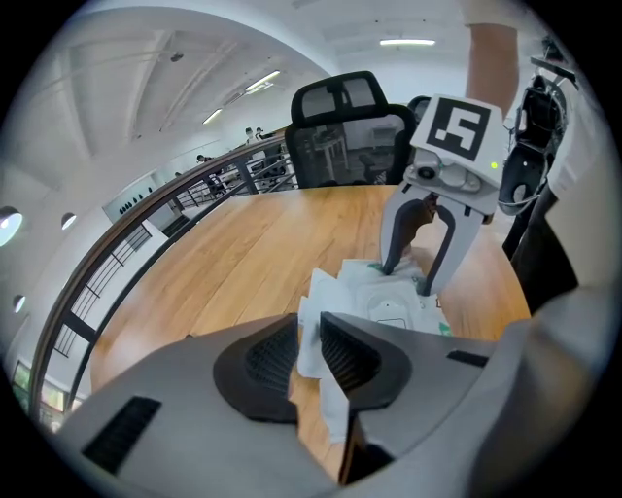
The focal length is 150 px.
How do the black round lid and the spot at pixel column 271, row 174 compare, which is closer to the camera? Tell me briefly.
This photo doesn't show any black round lid.
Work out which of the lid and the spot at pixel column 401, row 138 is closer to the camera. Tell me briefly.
The lid, it seems.
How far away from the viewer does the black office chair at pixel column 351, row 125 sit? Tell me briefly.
The camera is 432 mm from the black office chair at pixel column 351, row 125.
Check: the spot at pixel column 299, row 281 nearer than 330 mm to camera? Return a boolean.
True
